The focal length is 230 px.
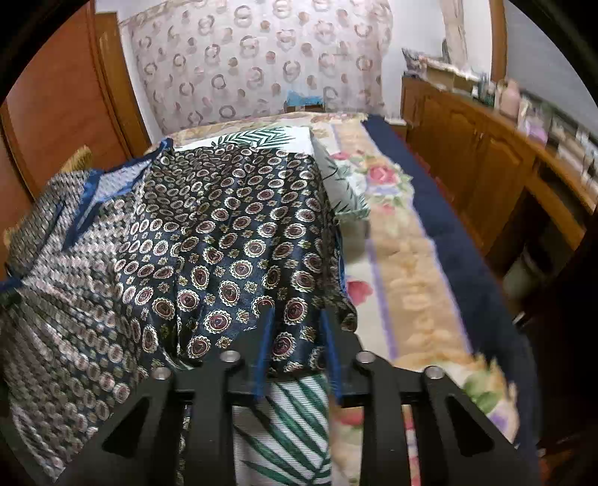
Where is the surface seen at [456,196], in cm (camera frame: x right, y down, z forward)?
(95.6, -36.4, 122.2)

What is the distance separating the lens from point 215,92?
1.638m

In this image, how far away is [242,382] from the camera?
0.069 m

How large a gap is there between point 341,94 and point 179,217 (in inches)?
79.08

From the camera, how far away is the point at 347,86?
1611mm

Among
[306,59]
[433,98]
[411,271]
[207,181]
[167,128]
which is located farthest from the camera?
[167,128]

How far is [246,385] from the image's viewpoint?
6.8 centimetres

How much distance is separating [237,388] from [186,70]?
2.383 metres

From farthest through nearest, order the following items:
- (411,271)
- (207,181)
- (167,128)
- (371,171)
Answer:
(167,128)
(371,171)
(411,271)
(207,181)

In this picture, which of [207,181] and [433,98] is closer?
[207,181]

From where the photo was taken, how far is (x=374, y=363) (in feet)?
0.250

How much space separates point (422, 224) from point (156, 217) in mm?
623

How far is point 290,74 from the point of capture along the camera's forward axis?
5.140ft

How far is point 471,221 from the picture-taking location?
1.109m

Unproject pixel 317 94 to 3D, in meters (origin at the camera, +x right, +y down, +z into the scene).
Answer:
(0.138, -1.355, 1.684)

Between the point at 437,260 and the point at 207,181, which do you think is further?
the point at 437,260

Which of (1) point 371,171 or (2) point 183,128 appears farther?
(2) point 183,128

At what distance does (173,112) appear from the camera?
171.9 cm

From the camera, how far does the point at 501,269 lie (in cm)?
103.4

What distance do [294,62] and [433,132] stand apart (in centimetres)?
122.9

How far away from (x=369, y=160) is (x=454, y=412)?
92.1cm

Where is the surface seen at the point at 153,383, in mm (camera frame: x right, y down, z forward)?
(-49, 42, 60)

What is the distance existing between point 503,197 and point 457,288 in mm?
762
